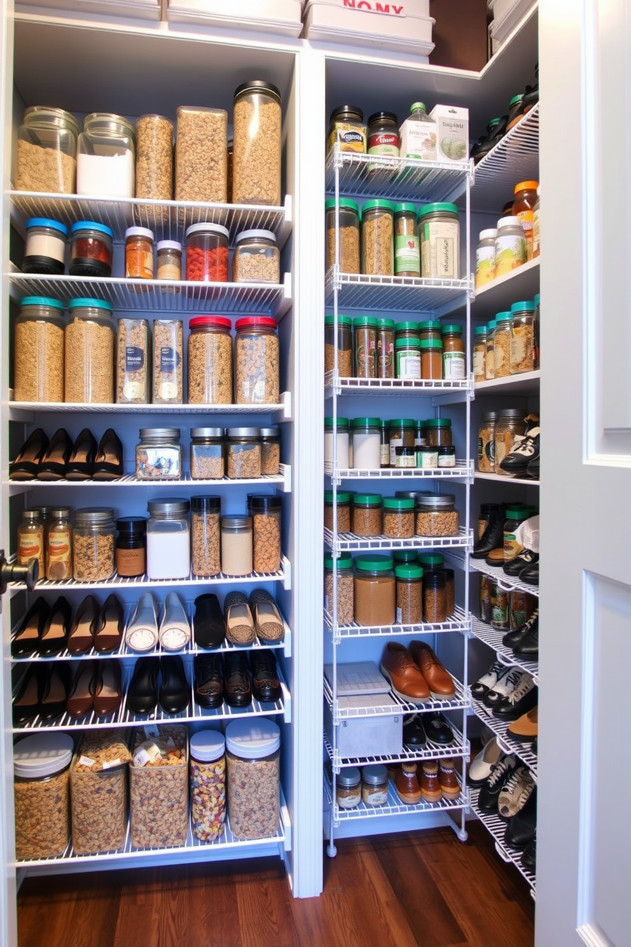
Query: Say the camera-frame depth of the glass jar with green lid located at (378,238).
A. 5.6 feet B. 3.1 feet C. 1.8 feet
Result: A
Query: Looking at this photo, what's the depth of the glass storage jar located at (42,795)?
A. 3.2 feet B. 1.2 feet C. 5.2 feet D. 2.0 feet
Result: C
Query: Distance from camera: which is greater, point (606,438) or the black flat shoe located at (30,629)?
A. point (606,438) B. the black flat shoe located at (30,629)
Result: B
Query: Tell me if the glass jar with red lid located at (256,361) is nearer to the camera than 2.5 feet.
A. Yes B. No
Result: B
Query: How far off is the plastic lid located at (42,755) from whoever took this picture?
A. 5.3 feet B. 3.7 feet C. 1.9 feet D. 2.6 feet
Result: A
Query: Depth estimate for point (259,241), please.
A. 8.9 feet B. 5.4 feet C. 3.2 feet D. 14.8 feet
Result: B
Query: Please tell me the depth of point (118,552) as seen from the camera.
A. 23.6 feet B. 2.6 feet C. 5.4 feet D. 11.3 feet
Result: C
